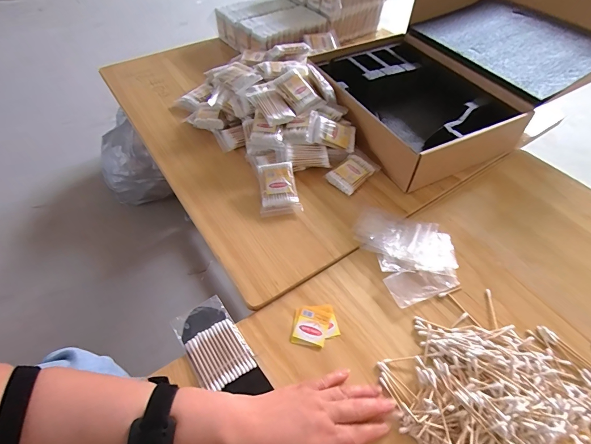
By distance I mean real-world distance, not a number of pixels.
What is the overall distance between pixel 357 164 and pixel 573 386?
0.411 m

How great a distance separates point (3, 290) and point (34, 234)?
0.799 feet

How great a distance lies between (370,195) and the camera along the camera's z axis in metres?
0.554

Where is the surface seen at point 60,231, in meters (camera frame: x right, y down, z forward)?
(-0.867, 0.037, 1.209)

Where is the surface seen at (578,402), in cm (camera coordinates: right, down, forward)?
(31.0, 19.8, 35.8)

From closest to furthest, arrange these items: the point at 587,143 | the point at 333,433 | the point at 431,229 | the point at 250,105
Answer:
the point at 333,433 < the point at 431,229 < the point at 250,105 < the point at 587,143

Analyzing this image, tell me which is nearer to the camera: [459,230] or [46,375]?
[46,375]

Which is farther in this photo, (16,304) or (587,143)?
(587,143)

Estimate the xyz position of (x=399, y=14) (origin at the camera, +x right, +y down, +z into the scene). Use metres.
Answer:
(0.320, -0.638, 1.006)

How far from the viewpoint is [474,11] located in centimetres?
78.0

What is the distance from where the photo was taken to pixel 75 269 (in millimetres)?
1067

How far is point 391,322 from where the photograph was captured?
41.9cm

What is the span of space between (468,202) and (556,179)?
187 mm

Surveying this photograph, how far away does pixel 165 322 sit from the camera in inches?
41.44

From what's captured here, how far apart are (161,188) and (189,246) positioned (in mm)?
251

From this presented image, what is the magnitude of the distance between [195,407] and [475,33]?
86.2 centimetres

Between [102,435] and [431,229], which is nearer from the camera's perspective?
[102,435]

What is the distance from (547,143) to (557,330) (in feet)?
4.957

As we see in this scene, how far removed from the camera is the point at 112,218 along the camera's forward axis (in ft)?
4.014

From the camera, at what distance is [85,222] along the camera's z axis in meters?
1.213

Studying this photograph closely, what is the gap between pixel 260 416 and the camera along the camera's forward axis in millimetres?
301

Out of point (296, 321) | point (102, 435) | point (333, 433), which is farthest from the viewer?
point (296, 321)

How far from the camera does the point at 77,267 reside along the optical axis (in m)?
1.073
